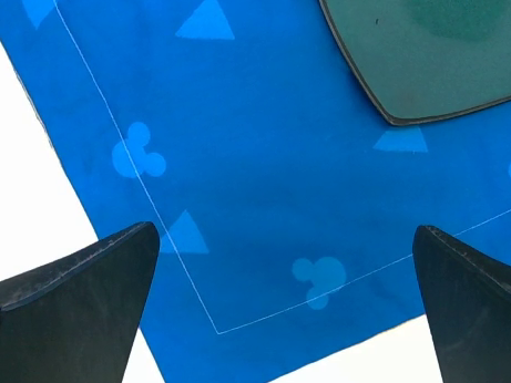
Which way should the gripper drift, right or left, to steer clear of the dark teal plate at <472, 12>?
left
If the photo were rotated 180 degrees, which side would the dark teal plate at <472, 12> end up on, right or left?
left
